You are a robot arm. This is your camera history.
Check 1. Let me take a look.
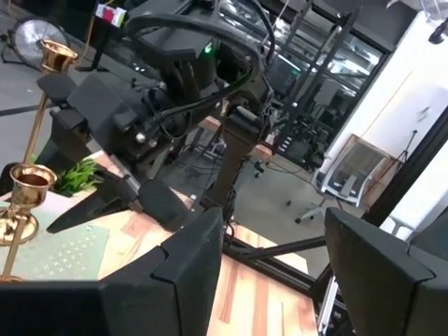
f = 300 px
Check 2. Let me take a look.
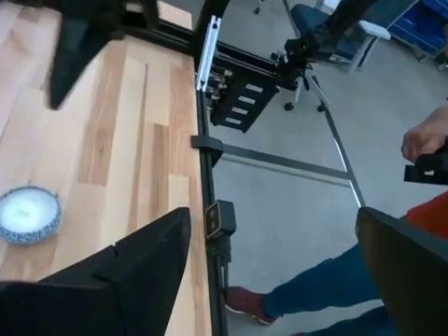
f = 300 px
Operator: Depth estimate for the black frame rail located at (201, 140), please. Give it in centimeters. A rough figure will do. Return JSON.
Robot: {"value_cm": 58}
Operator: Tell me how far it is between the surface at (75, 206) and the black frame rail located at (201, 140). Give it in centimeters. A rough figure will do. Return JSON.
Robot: {"value_cm": 25}
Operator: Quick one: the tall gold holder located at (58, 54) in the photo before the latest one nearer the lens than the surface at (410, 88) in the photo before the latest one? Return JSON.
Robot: {"value": true}
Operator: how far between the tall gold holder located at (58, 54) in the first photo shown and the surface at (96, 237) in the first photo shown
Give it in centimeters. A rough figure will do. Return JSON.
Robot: {"value_cm": 27}
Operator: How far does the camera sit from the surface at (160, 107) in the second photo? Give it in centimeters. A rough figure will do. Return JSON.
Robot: {"value_cm": 59}
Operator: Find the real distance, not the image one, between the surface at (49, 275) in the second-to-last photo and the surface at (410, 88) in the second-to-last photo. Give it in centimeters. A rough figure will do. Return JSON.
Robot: {"value_cm": 428}
